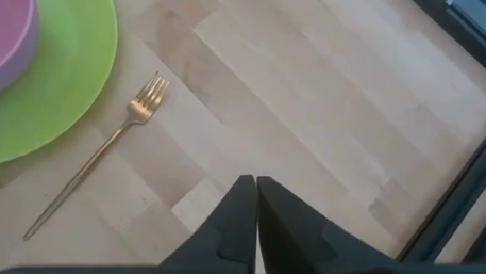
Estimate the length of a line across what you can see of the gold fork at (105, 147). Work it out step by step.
Actual span: about 19.0 cm
Opposite edges: (24, 239), (165, 81)
Apparent span = sqrt((165 - 24)^2 + (239 - 81)^2) = 212 px
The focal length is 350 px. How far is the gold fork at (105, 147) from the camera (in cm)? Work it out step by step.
Depth = focal length * actual span / apparent span = 350 * 19.0 / 212 = 31.4 cm
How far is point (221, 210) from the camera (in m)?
0.079
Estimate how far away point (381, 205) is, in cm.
35.7
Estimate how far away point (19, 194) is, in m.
0.304
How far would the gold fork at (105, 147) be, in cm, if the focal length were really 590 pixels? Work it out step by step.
Depth = focal length * actual span / apparent span = 590 * 19.0 / 212 = 52.9 cm
